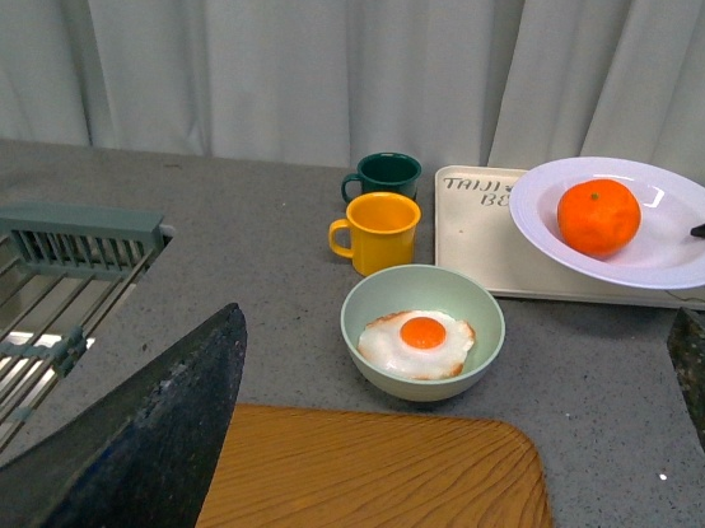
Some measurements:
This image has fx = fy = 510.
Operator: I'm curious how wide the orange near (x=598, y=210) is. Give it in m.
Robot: 0.079 metres
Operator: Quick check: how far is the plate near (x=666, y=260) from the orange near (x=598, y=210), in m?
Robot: 0.079 metres
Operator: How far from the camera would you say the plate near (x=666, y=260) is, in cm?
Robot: 48.2 centimetres
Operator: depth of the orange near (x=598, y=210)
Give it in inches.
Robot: 19.2 inches
